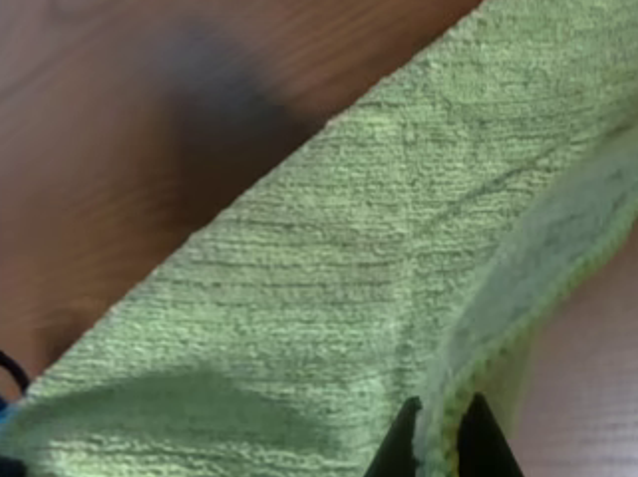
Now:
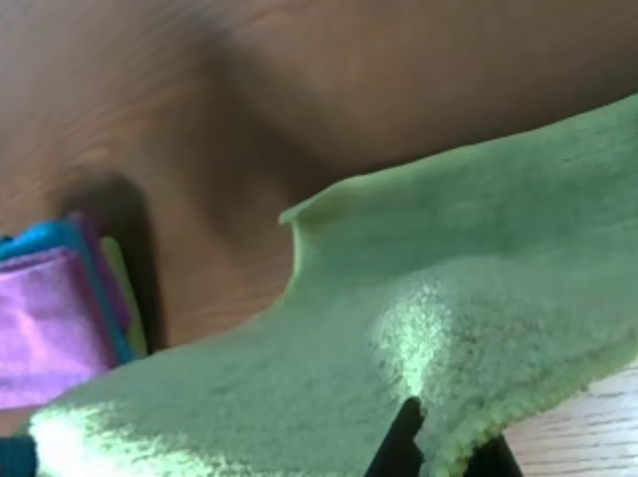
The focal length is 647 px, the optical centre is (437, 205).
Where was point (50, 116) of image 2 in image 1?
[42, 248]
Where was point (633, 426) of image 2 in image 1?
out of view
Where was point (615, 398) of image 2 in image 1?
out of view
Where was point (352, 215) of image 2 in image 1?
hidden
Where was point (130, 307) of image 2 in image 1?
out of view
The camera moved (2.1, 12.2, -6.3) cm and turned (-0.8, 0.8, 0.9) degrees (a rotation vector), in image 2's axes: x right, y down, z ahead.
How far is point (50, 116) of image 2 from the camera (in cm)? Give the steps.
Match in image 1: (42, 248)
Lens distortion: small
Without the rotation = (42, 248) rotated by (0.8, -0.8, -0.9) degrees = (31, 246)
Disparity in y = 246 - 116 = 130 px
Pixels from centre = 246 - 205 = 41 px
Depth = (focal length * move down - pixels from centre * move ahead) / disparity = (647 * 12.2 - 41 * (-6.3)) / 130 = (7893.4 - (-258.3)) / 130 = 8151.7 / 130 = 62.7 cm
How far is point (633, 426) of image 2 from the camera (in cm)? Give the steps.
Match in image 1: out of view, so can't triangulate
Depth by eye ~ 30.5 cm
